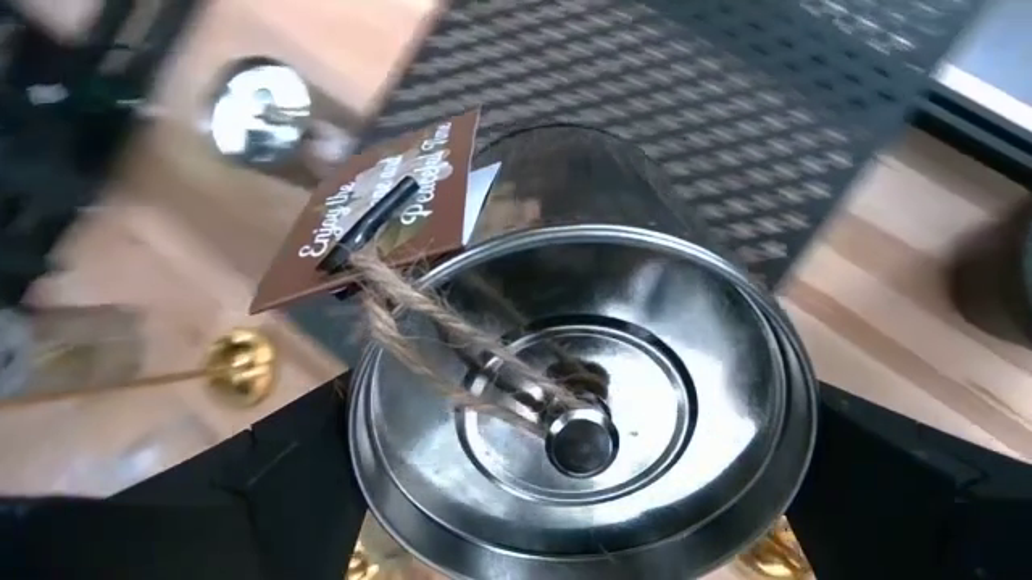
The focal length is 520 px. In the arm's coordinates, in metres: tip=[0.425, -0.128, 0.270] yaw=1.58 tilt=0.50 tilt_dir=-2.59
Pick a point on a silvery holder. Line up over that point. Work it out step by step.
Silvery holder: pixel (570, 416)
Going straight down, the gripper lands at: (574, 382)
Gap right in the image ≈ 0.004 m
Gap up in the image ≈ -0.002 m
Image right, in the arm's axes = (cos(yaw), sin(yaw)) = (cos(1.58), sin(1.58)) = (-0.009, 1.000)
Image up, in the arm's axes = (-sin(yaw), cos(yaw)) = (-1.000, -0.009)
Move = gap right * image right + gap up * image up = 0.004 * (-0.009, 1.000) + (-0.002) * (-1.000, -0.009) = (0.002, 0.004) m
New position = tip + move = (0.425, -0.128) + (0.002, 0.004) = (0.427, -0.124) m
Distance to move = sqrt(0.002^2 + 0.004^2) = 0.004 m
Lined up before moving (within 0.02 m)? 0.004 < 0.02, so yes
